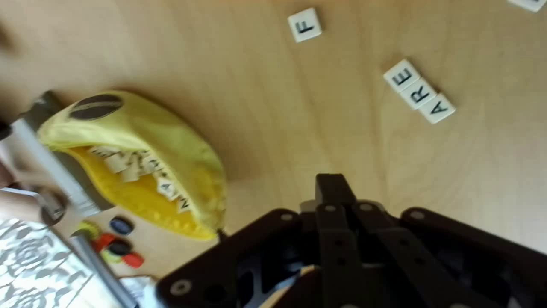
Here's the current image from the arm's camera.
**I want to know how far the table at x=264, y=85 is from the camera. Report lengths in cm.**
The table at x=264, y=85 sits about 25.1 centimetres away.

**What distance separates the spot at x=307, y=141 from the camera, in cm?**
About 27.3 centimetres from the camera.

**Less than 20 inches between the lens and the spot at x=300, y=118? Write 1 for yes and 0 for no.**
1

